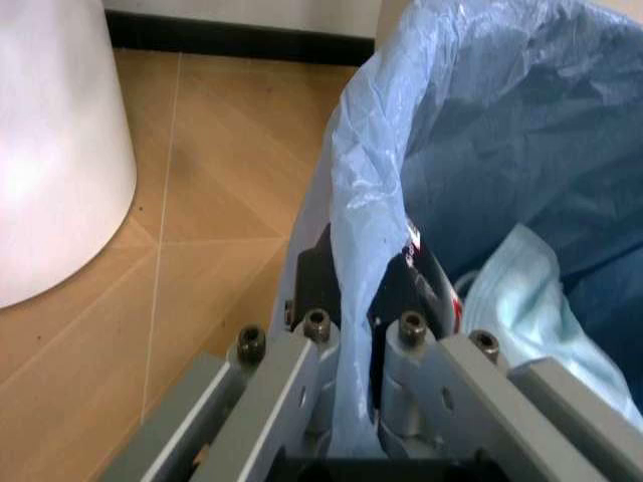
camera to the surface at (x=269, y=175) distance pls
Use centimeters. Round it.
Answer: I'd say 64 cm.
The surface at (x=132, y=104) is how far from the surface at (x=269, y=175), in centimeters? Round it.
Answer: Best guess: 31 cm.
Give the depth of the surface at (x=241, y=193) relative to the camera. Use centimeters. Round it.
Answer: 60 cm, roughly.
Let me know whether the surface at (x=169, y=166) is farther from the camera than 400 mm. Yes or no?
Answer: Yes
